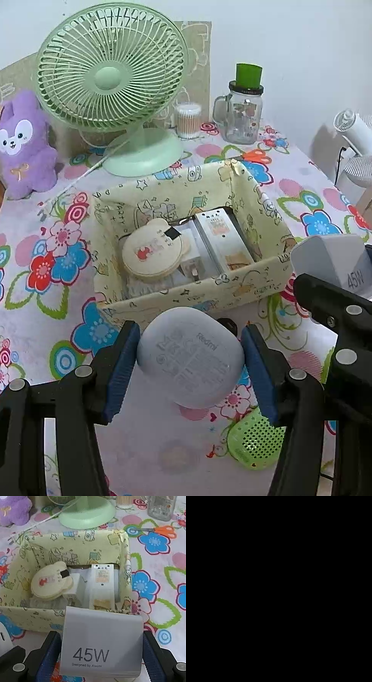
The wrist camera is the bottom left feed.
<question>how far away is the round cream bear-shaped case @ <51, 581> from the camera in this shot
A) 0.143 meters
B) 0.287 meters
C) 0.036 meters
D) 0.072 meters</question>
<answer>B) 0.287 meters</answer>
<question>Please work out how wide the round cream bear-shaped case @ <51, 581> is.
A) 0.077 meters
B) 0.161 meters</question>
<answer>A) 0.077 meters</answer>
